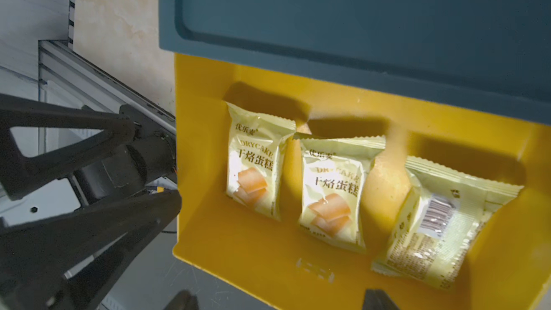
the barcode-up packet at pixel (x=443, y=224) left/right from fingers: right 8.7 centimeters
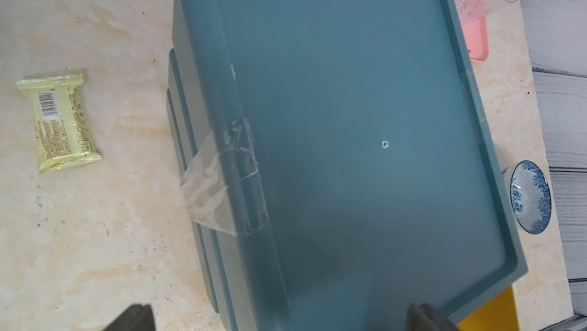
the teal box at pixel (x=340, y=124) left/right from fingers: right 3.7 centimeters
